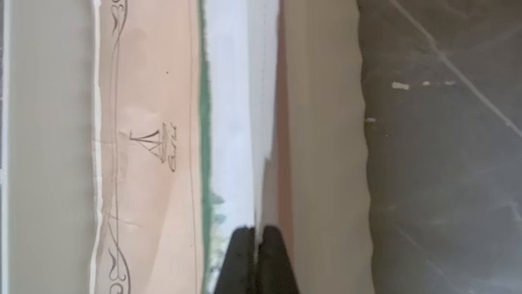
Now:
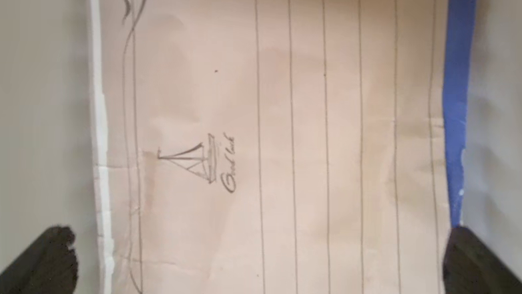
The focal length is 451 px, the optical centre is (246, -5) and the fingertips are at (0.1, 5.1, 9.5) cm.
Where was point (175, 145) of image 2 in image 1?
[141, 130]
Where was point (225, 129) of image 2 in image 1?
[171, 119]
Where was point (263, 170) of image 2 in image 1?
[193, 155]
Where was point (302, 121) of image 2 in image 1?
[217, 114]
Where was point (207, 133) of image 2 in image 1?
[162, 122]
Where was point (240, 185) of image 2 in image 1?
[179, 166]
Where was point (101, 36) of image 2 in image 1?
[100, 43]
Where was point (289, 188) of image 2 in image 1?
[208, 170]
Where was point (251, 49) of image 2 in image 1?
[188, 56]
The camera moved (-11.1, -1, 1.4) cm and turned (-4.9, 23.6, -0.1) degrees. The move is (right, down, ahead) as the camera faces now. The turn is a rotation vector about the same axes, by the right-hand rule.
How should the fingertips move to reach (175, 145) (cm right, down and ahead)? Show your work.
Match in image 1: (141, 130)
Lens distortion: small
Without the rotation = (141, 130) rotated by (4.9, -23.6, 0.1) degrees = (-85, 112)
Shift in x = -85 - 175 = -260 px
Pixels from centre = -85 - 246 = -331 px
Depth = (focal length · move right - pixels from centre · move ahead) / shift = (451 · (-11.1) - (-331) · 1.4) / (-260) = (-5006.1 - (-463.4)) / (-260) = -4542.7 / (-260) = 17.5 cm
Right of the camera ≈ -2.7 cm
Down from the camera ≈ 5.4 cm
Offset = (right, down, depth) - fingertips = (-2.7, 5.4, 17.5) - (0.1, 5.1, 9.5) = (-2.8, 0.3, 8.0) cm
Between the fingers? no
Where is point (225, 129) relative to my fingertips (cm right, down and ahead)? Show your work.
Match in image 1: (171, 119)
Lens distortion: small
Without the rotation = (171, 119) rotated by (4.9, -23.6, 0.1) degrees = (-43, 95)
Shift in x = -43 - 225 = -268 px
Pixels from centre = -43 - 246 = -289 px
Depth = (focal length · move right - pixels from centre · move ahead) / shift = (451 · (-11.1) - (-289) · 1.4) / (-268) = (-5006.1 - (-404.6)) / (-268) = -4601.5 / (-268) = 17.2 cm
Right of the camera ≈ -0.8 cm
Down from the camera ≈ 4.8 cm
Offset = (right, down, depth) - fingertips = (-0.8, 4.8, 17.2) - (0.1, 5.1, 9.5) = (-0.9, -0.3, 7.7) cm
Between the fingers? no
